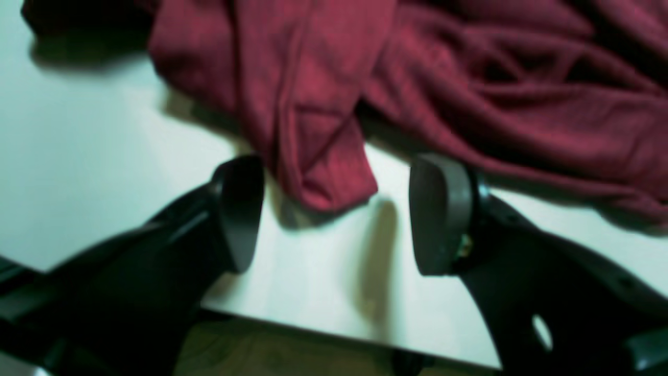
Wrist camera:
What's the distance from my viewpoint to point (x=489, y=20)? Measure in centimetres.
Roughly 13.3 cm.

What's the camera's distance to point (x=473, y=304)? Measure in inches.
Its depth is about 5.7 in.

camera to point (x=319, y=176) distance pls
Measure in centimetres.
Point (x=319, y=176) sits about 12.9 cm away.

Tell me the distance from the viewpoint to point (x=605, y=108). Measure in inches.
It's roughly 5.4 in from the lens.

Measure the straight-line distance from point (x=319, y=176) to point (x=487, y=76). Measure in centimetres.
I get 9.4 cm.

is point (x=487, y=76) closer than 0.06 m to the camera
no

